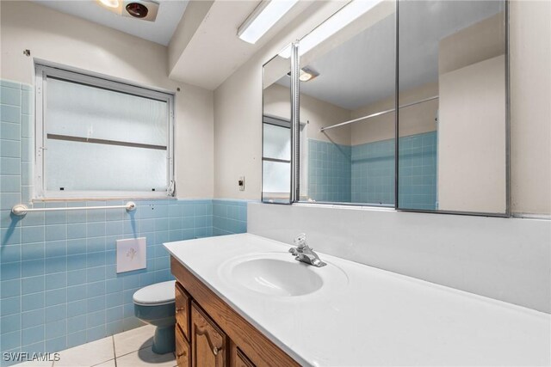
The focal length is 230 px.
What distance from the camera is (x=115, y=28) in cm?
182

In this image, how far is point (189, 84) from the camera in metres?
2.20

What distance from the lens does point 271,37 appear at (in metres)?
1.55

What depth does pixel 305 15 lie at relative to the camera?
1.30 m

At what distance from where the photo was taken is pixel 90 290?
1713 millimetres

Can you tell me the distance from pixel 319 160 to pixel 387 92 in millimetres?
465

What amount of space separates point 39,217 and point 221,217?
1211 mm

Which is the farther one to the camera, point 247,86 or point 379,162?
point 247,86

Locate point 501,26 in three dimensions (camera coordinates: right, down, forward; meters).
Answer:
(0.63, -0.44, 0.65)

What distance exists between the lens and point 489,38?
673mm

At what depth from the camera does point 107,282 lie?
5.81 feet

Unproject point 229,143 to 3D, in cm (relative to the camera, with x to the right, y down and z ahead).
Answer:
(-40, -36, 205)

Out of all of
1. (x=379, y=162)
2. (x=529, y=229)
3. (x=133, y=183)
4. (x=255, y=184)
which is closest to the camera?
(x=529, y=229)

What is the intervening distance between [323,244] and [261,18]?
4.22ft

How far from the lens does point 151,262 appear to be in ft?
6.38

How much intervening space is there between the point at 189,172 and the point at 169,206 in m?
0.36

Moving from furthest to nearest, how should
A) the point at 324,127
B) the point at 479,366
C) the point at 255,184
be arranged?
the point at 255,184 > the point at 324,127 > the point at 479,366

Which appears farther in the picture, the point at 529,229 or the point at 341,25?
the point at 341,25

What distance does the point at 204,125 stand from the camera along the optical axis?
2.27 m

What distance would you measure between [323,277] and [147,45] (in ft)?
7.40

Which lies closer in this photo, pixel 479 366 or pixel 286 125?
pixel 479 366

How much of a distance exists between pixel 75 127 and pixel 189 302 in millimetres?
1657

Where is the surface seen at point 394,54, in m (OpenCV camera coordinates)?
(0.49, -0.53, 0.95)
